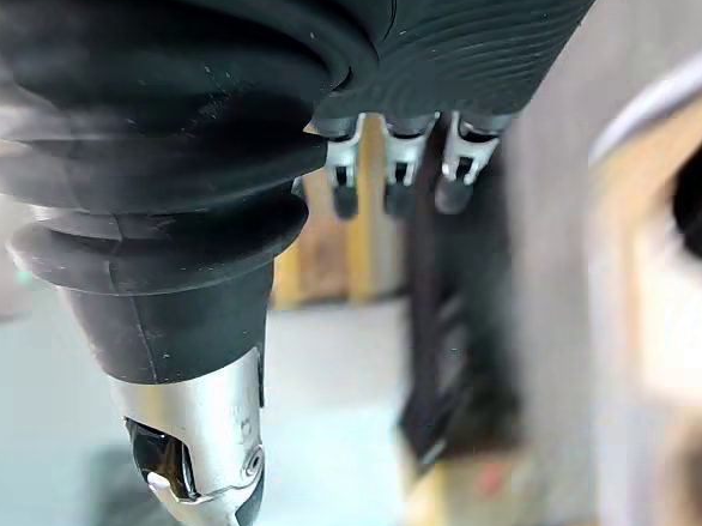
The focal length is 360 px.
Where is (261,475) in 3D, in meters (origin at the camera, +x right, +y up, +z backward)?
(-0.026, -0.063, -0.107)

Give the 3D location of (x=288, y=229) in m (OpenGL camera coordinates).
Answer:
(-0.012, 0.007, -0.072)

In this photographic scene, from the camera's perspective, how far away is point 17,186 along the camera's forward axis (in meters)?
0.053

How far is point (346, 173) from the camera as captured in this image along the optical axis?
16.4cm

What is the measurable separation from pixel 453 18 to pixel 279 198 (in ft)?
0.149

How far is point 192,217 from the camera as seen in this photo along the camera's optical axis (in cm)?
5.8

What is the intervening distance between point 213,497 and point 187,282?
6.5 centimetres

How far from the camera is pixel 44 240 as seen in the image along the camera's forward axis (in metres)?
0.060

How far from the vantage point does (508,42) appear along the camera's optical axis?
0.254ft

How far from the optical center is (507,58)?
0.083 m

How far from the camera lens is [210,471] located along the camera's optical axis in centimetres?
8.8

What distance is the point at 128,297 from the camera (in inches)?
2.47

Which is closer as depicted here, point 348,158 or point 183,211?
point 183,211

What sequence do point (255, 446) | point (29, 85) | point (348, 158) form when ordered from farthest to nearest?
point (348, 158) → point (255, 446) → point (29, 85)

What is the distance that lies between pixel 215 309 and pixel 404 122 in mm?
100

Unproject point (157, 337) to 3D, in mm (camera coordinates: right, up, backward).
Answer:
(-37, -14, -70)

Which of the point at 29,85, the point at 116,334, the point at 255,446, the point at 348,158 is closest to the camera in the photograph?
the point at 29,85

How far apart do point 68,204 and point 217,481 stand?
74 mm

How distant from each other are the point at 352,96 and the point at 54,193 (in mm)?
64

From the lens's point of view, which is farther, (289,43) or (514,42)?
(514,42)

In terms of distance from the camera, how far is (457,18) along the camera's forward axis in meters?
0.066

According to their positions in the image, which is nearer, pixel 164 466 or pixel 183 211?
pixel 183 211
